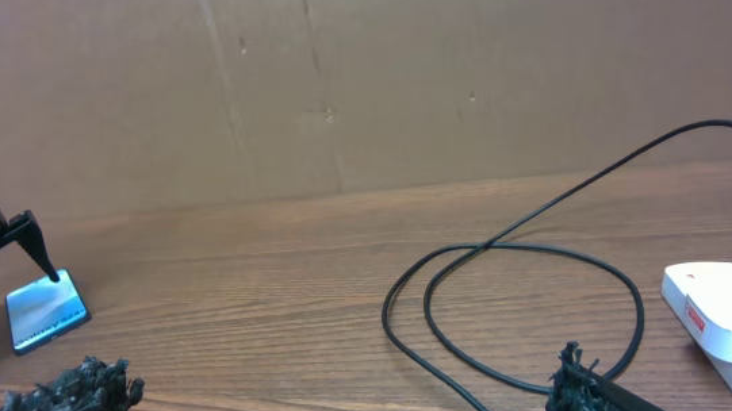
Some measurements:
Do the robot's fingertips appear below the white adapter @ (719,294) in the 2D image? Yes.
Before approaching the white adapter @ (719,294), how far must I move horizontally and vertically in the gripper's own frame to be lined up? You'd move 23.3 cm right and 8.0 cm down.
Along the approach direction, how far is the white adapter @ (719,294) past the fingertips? Estimated 15.7 cm.
